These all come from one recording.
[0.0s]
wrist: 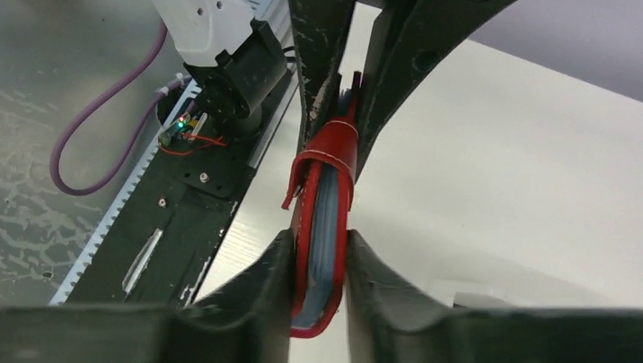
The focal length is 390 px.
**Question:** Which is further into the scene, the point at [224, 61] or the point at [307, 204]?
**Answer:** point at [224, 61]

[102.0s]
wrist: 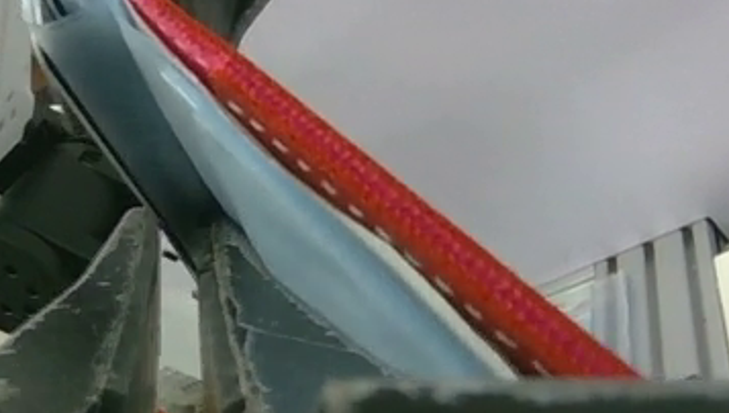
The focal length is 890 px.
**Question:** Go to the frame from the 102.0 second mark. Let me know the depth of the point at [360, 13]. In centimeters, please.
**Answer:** 65.8

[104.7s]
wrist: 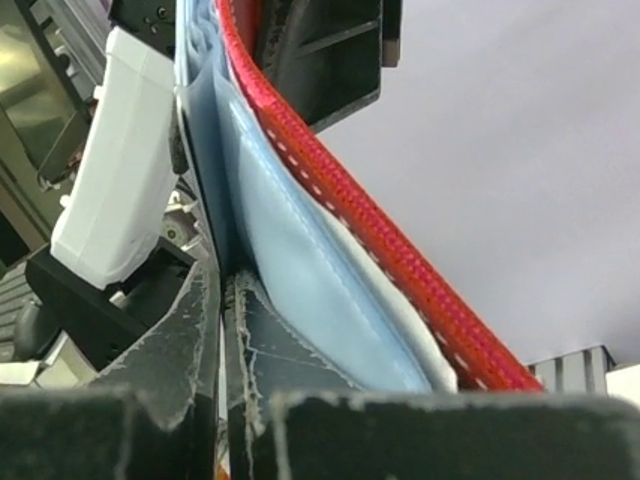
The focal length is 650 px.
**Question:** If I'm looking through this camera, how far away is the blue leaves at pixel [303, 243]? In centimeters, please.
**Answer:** 12.0

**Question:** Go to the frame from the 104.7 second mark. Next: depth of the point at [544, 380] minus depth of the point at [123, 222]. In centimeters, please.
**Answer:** 33.8

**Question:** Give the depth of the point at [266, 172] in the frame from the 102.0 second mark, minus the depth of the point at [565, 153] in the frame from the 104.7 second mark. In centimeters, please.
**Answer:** -50.8

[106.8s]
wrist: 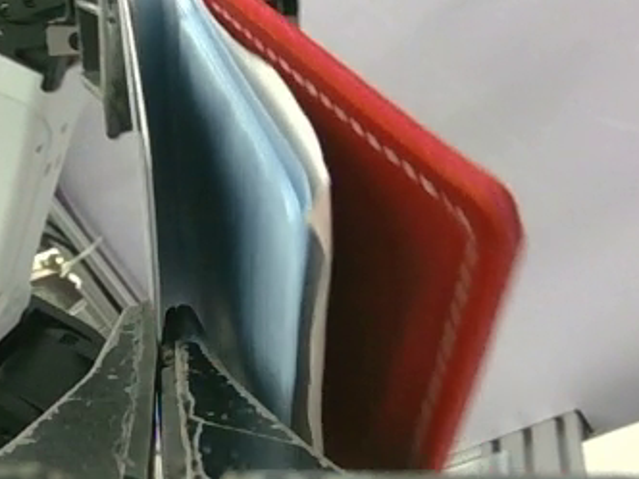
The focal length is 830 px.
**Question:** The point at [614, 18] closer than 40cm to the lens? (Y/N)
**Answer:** N

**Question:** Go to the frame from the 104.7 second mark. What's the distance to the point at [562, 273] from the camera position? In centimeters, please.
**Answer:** 69.8

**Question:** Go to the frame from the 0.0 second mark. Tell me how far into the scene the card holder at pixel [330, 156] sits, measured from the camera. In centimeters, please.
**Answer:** 13.5

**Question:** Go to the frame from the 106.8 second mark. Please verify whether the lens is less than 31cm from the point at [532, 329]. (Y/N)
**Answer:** N

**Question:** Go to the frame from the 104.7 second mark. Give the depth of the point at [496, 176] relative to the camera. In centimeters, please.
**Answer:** 66.6

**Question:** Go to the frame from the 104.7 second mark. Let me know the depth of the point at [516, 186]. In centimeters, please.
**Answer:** 66.6

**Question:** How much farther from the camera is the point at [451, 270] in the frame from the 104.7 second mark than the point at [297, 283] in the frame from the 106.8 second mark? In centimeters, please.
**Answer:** 62.8

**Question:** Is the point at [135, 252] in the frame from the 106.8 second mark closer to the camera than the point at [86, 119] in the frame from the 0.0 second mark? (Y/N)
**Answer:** N

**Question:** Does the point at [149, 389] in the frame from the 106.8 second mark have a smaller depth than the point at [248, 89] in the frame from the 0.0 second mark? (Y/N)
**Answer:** Y

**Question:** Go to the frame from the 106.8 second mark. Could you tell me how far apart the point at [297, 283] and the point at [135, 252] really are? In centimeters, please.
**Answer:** 69.2

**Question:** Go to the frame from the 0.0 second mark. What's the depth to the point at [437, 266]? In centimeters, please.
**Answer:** 44.0

